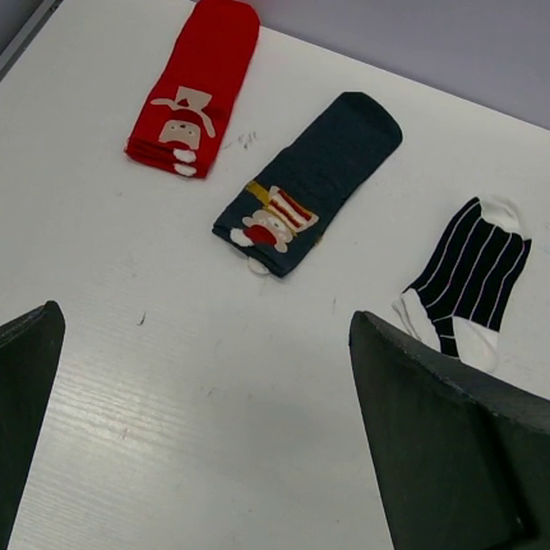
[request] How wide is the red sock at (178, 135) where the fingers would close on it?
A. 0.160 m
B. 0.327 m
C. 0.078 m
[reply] C.
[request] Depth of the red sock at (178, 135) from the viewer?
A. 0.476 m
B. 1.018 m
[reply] A.
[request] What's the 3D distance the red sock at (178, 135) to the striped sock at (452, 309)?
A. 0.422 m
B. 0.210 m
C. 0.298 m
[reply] C.
